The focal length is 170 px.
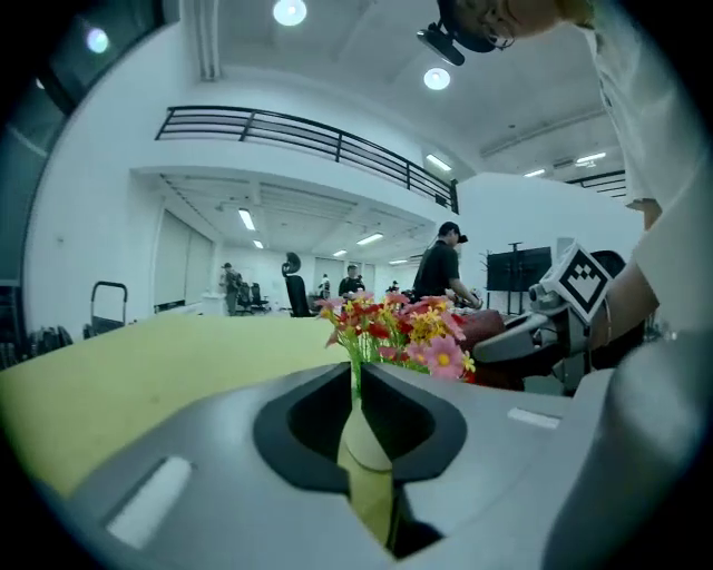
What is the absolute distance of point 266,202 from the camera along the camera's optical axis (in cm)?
308.6

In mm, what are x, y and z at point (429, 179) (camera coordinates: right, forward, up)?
(1745, 3456, 2423)

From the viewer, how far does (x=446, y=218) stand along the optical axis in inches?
133.45

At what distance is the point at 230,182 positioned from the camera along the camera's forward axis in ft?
7.38

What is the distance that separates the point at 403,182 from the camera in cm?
312.2

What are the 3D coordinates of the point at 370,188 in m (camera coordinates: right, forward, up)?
(0.237, 2.533, 1.517)

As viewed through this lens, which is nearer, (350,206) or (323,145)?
(323,145)

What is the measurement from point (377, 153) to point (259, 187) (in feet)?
7.52

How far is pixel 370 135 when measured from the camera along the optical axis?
2893 millimetres

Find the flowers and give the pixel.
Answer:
[391, 326]

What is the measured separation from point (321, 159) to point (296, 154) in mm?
366

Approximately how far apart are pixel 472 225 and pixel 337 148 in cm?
328.5

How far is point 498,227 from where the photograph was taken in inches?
108.43

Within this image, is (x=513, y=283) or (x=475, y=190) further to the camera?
(x=475, y=190)

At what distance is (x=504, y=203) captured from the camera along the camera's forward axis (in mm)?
2626

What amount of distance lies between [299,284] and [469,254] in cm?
373.7

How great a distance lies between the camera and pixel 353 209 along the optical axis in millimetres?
3341
